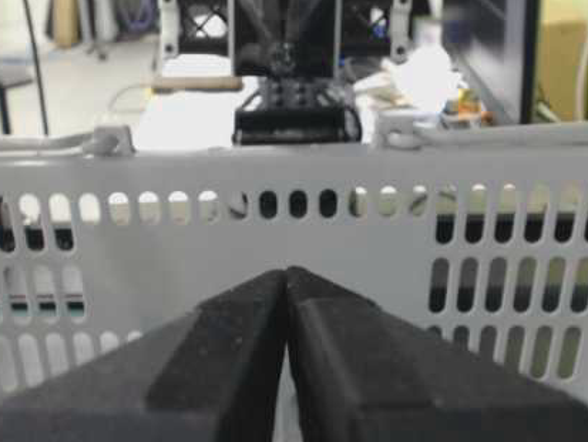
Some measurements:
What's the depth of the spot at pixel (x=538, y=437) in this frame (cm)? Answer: 8.3 cm.
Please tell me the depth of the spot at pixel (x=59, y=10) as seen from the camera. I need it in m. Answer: 4.167 m.
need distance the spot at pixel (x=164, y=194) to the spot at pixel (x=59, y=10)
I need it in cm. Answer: 400.8 cm.
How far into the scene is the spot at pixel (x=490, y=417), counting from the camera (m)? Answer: 0.087 m.
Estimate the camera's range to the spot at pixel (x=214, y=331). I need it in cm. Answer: 11.7 cm.
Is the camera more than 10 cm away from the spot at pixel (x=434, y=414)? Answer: No.
